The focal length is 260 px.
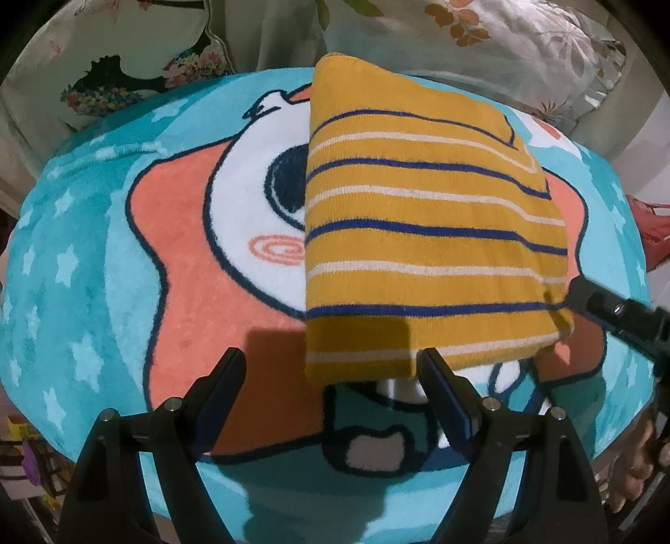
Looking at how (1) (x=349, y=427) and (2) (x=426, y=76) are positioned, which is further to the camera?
(2) (x=426, y=76)

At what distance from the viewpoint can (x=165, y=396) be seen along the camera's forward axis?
14.4 cm

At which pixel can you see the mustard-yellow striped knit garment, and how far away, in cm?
(418, 234), 12.9 cm

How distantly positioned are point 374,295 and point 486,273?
68 millimetres

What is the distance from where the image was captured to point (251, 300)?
0.167m

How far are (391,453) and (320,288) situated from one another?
119 mm

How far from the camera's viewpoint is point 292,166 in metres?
0.197

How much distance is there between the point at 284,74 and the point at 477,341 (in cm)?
35.2

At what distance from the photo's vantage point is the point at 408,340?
0.392 feet

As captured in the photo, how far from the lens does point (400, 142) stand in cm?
14.1

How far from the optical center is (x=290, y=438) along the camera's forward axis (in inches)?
5.55

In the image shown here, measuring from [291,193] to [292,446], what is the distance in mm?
181

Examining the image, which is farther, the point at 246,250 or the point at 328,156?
the point at 246,250

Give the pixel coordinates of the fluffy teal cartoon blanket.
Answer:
(84, 293)

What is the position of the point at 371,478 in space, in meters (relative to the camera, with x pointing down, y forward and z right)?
(0.131, 0.133, 0.027)

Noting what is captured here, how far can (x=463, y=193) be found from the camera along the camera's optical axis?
0.131 metres

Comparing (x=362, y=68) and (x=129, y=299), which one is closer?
(x=129, y=299)

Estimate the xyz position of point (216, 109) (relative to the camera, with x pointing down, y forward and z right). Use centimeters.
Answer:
(-19.9, 22.8, -13.2)

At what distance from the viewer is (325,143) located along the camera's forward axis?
0.151 meters
